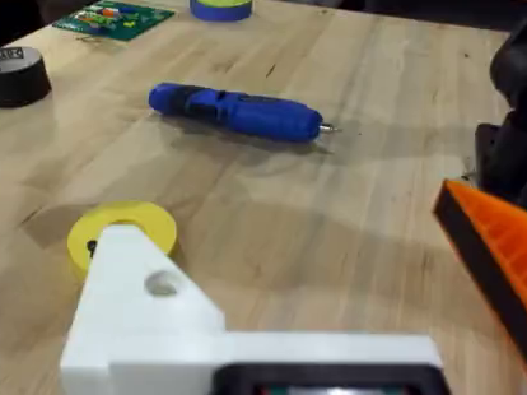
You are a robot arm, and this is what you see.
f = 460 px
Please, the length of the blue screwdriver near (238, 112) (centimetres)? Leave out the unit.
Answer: 22.5
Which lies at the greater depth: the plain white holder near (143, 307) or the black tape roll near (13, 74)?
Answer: black tape roll
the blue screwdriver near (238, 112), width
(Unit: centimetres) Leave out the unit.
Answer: 4.5
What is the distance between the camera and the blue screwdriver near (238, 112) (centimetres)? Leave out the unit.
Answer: 52.2
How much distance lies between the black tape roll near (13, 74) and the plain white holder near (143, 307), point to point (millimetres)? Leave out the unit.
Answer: 530
